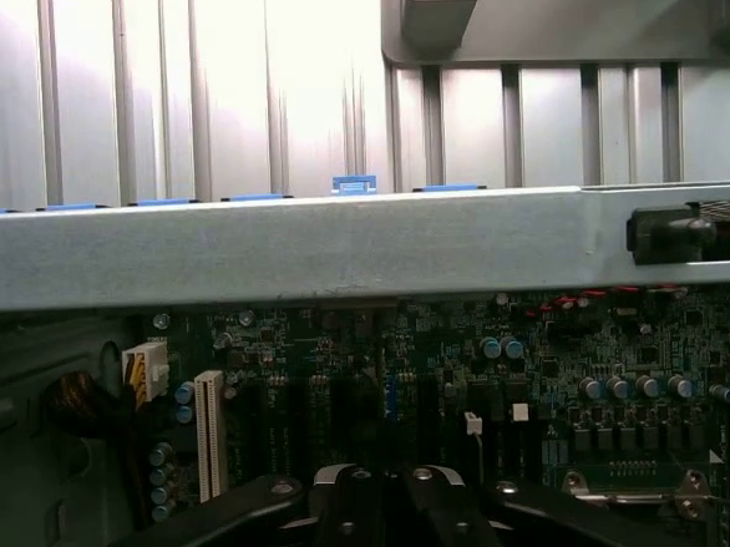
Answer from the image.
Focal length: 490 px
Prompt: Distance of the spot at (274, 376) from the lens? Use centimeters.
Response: 23.3

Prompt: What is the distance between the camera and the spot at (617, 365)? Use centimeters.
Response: 22.9

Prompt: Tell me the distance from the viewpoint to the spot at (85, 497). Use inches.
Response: 7.7

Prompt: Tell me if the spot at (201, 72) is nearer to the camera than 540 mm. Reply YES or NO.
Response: YES

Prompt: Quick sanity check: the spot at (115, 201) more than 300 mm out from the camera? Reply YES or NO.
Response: NO

